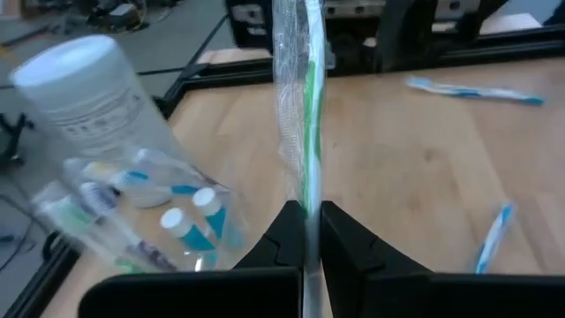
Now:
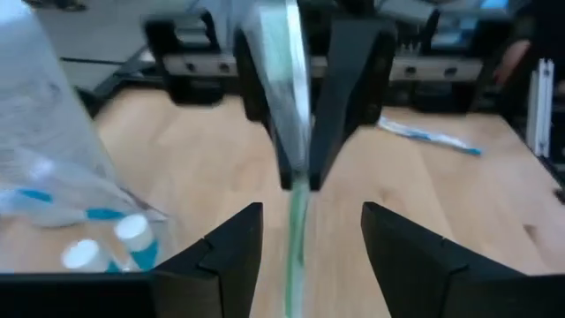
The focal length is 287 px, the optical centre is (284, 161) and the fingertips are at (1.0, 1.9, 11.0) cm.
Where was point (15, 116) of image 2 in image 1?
[114, 122]
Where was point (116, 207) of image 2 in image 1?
[192, 183]
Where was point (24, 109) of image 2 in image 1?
[118, 117]
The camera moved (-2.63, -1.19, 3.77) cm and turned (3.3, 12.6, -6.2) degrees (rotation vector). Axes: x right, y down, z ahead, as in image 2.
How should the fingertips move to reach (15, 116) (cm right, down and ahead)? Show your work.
Match in image 1: (114, 122)
Lens distortion: small
With the camera's turn undone = (114, 122) rotated by (-3.3, -12.6, 6.2) degrees = (22, 108)
Disparity in y = 108 − 116 = -8 px, too small to triangulate
Estimated depth ≈ 23.4 cm
Right of the camera ≈ -22.3 cm
Down from the camera ≈ -3.8 cm
Offset = (right, down, depth) − fingertips = (-22.3, -3.8, 23.4) − (1.0, 1.9, 11.0) = (-23.3, -5.7, 12.4) cm
Would the fingertips close on that exact spot? no
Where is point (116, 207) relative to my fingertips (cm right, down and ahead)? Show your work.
Match in image 1: (192, 183)
Lens distortion: small
With the camera's turn undone = (192, 183) rotated by (-3.3, -12.6, 6.2) degrees = (112, 188)
Disparity in y = 188 − 207 = -19 px
Pixels from centre = 188 − 161 = 27 px
Depth = (focal length × move down − pixels from centre × move ahead) / disparity = (287 × (-1.19) − 27 × 3.77) / (-19) = (-341.53 − 101.79) / (-19) = -443.32 / (-19) = 23.3 cm
Right of the camera ≈ -13.8 cm
Down from the camera ≈ 3.7 cm
Offset = (right, down, depth) − fingertips = (-13.8, 3.7, 23.3) − (1.0, 1.9, 11.0) = (-14.8, 1.8, 12.3) cm
Would the fingertips close on that exact spot? no
